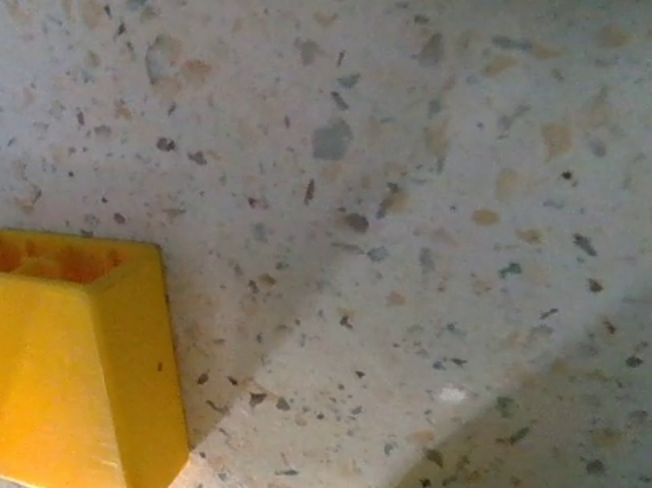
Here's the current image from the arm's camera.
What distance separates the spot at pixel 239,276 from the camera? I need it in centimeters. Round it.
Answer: It's about 8 cm away.
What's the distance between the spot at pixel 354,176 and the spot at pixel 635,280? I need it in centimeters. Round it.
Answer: The distance is about 3 cm.
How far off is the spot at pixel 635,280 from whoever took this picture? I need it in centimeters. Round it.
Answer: The camera is 7 cm from the spot at pixel 635,280.
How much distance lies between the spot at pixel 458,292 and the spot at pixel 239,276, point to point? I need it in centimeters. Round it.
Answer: Approximately 3 cm.
